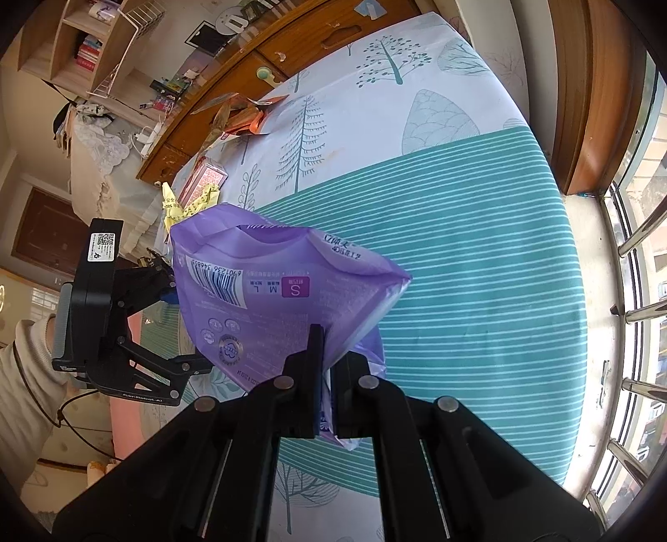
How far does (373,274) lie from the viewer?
0.352 ft

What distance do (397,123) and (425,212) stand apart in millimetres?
86

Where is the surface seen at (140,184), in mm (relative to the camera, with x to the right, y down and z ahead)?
(-921, -387, 987)

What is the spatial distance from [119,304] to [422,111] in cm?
28.7

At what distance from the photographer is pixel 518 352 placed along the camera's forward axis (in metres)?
0.094

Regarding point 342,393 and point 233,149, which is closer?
point 342,393

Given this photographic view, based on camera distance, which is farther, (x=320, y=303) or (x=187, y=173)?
(x=187, y=173)

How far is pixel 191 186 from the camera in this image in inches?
12.28

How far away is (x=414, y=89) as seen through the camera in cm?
17.7

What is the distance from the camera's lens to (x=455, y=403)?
0.213 ft

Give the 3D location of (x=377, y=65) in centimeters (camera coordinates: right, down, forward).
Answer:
(5.6, -21.3, 21.5)

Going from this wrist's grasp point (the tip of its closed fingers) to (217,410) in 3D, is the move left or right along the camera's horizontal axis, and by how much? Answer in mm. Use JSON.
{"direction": "left", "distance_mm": 35}

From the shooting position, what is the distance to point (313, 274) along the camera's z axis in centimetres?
11.8

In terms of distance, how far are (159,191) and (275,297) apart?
1307 mm

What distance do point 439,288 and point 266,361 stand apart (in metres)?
0.103

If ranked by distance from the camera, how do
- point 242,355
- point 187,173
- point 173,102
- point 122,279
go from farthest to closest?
point 173,102, point 187,173, point 122,279, point 242,355

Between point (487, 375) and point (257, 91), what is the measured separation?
2.272 ft

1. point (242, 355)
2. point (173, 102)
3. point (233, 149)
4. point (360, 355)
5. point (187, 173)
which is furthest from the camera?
point (173, 102)

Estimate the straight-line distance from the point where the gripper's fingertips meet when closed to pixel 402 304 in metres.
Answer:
0.046

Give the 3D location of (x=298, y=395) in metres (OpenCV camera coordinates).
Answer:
(-0.009, 0.044, 0.076)

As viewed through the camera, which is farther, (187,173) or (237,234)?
(187,173)

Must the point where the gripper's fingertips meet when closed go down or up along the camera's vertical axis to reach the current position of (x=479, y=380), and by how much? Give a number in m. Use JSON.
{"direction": "down", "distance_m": 0.023}

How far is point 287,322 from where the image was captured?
0.414 ft

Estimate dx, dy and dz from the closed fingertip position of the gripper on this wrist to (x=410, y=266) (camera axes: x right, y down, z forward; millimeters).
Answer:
(48, -34, 15)

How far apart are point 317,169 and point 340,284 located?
140 mm

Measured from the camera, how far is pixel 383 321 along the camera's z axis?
5.69 inches

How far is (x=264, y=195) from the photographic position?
257mm
